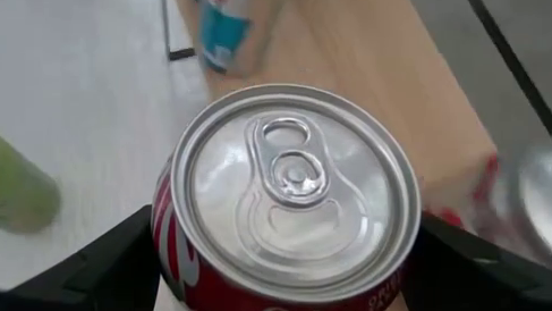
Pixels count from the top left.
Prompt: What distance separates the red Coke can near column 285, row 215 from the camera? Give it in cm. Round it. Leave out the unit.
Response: 8

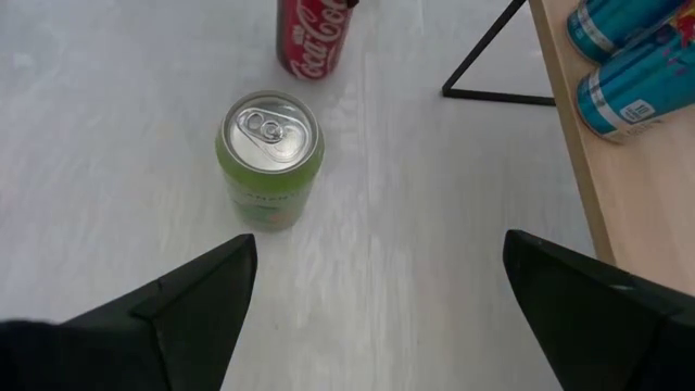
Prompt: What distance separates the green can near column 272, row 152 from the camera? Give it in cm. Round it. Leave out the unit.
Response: 21

